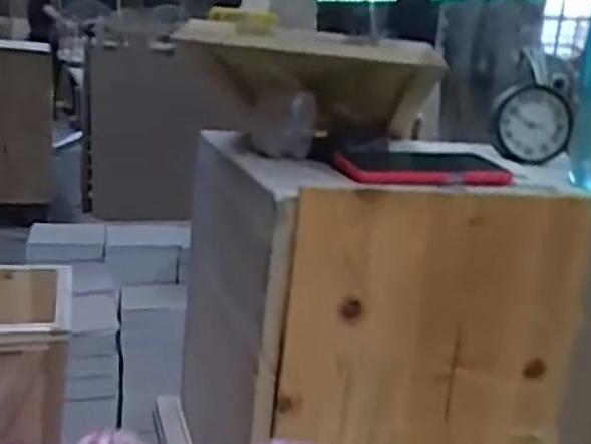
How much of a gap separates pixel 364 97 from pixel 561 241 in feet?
0.825

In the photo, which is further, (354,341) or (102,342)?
(102,342)

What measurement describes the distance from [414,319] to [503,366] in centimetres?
10.7

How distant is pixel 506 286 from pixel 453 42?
3.619 feet

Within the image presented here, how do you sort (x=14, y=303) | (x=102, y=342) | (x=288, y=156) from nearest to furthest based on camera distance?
(x=288, y=156), (x=14, y=303), (x=102, y=342)

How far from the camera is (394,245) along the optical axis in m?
0.597

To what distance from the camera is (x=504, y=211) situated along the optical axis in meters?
0.623

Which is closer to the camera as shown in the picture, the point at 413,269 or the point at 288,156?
the point at 413,269

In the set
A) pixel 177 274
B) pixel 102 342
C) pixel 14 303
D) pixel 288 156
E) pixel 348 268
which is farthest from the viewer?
pixel 177 274

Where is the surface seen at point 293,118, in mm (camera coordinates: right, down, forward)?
(-2, -106, 752)

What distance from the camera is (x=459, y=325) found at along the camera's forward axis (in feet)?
2.108

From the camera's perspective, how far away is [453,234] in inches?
24.14

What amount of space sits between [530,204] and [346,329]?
0.620 ft

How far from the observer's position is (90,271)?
1.937 metres

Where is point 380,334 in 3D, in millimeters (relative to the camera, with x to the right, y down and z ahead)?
(72, 95, 626)

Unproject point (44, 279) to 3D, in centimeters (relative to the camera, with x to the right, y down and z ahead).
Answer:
(-37.8, 8.7, 111.9)

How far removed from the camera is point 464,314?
640 mm

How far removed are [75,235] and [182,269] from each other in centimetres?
30.1

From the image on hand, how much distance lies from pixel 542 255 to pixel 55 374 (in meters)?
0.603

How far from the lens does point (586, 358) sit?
2.628ft

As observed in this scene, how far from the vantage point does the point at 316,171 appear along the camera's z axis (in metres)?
0.688

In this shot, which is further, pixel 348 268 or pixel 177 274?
pixel 177 274

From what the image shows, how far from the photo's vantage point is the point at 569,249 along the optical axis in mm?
643
